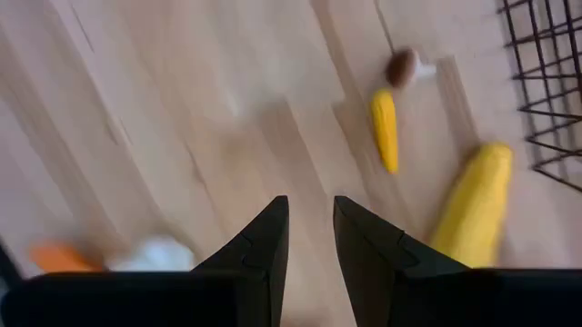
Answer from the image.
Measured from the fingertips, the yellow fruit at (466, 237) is 167 millimetres away.
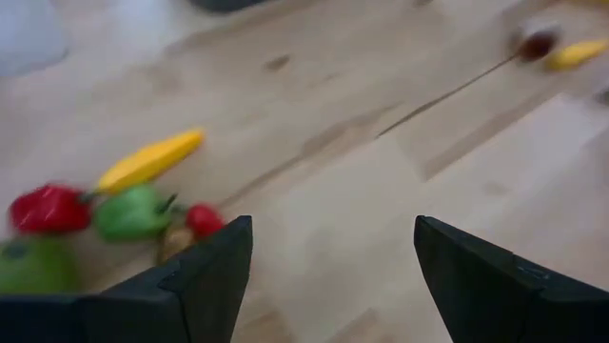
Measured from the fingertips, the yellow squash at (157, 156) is 121 millimetres away.
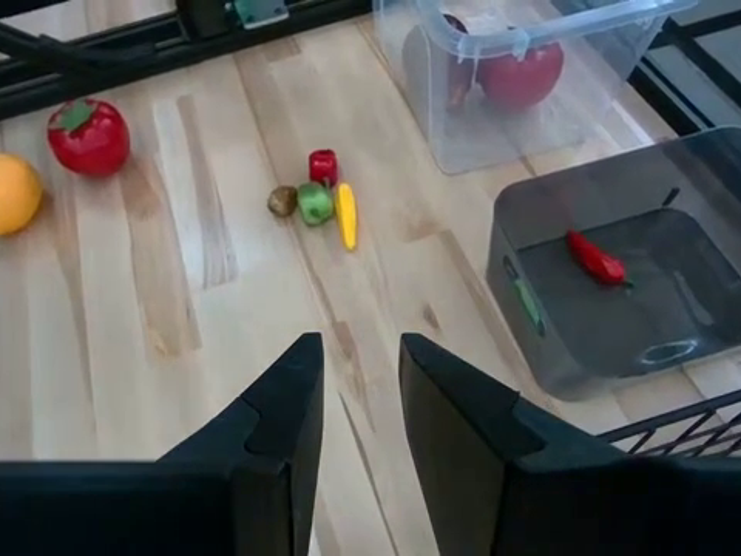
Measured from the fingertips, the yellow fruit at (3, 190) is 432 millimetres away.
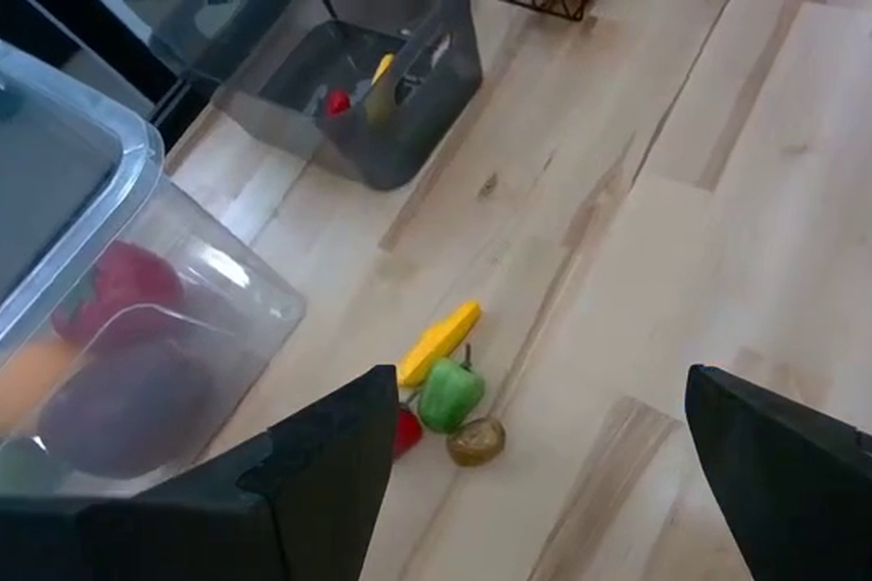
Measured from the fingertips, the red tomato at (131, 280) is 200 millimetres away.
